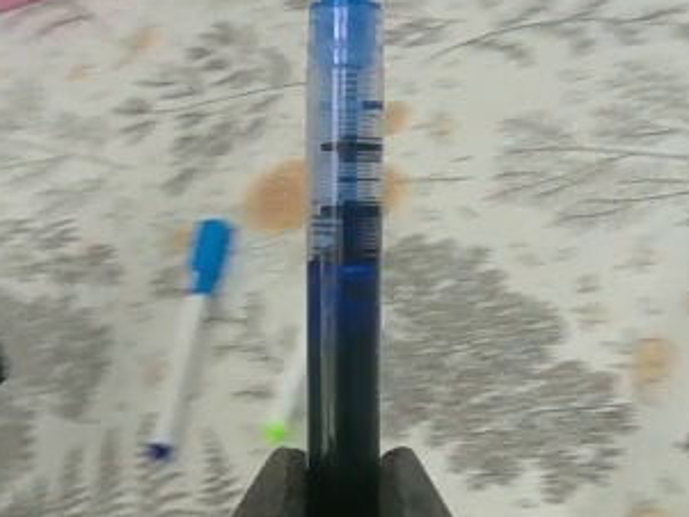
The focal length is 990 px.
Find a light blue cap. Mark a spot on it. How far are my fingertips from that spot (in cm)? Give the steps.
Where the fingertips would meet: at (342, 471), depth ≈ 14.9 cm
Light blue cap: at (214, 229), depth ≈ 42.8 cm
Ahead = object depth - fingertip depth = 42.8 - 14.9 = 27.9 cm
Right of the fingertips ≈ -5.7 cm
Down from the fingertips ≈ -7.0 cm
Straight-line distance = √(ahead² + right² + down²) = √(27.9² + (-5.7)² + (-7.0)²) = 29.3 cm
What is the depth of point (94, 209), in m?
0.484
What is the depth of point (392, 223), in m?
0.406
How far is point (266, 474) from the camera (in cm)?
12.8
